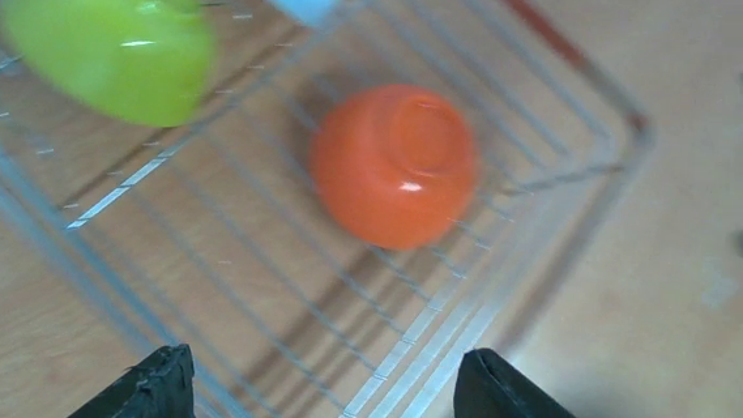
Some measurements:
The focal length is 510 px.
Query: Which way should the camera turn, right or left, for the dish rack near (189, 230) to leave the frame before whatever is at the centre of the current view does?
(A) right (B) left
Result: (A)
Query: Taking max over x of the image's centre point and the yellow-green bowl near (97, 18), which would be picked, the centre or the object?
(A) the centre (B) the object
Result: (A)
